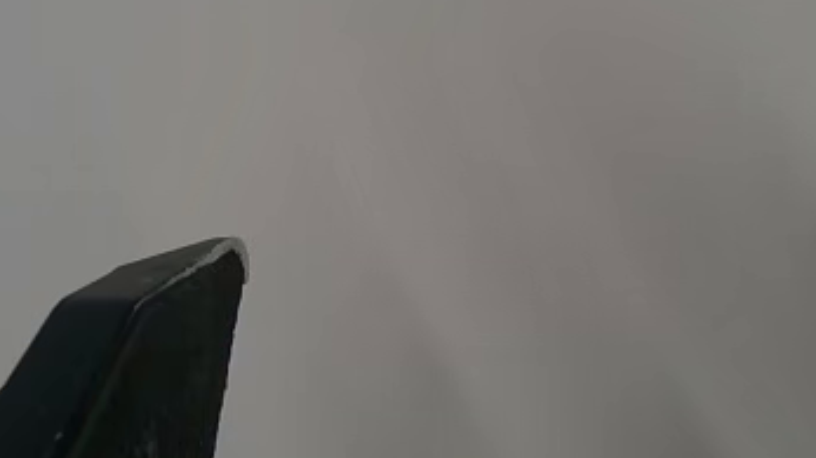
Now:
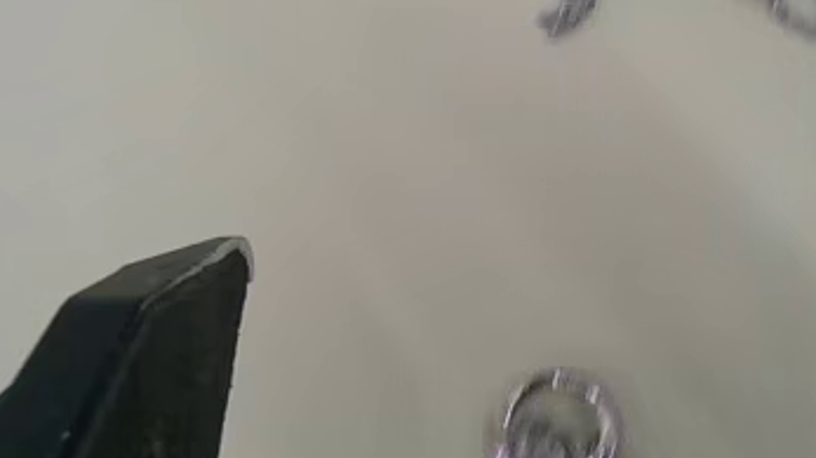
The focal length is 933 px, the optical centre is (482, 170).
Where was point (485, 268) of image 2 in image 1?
out of view
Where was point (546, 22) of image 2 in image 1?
out of view
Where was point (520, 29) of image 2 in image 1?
out of view
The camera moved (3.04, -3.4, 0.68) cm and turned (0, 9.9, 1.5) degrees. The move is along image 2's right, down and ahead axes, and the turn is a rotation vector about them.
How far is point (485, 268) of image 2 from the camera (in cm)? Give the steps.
Match in image 1: out of view, so can't triangulate
Depth by eye ≈ 16.4 cm
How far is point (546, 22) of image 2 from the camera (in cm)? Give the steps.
Match in image 1: out of view, so can't triangulate
Depth by eye ≈ 18.7 cm
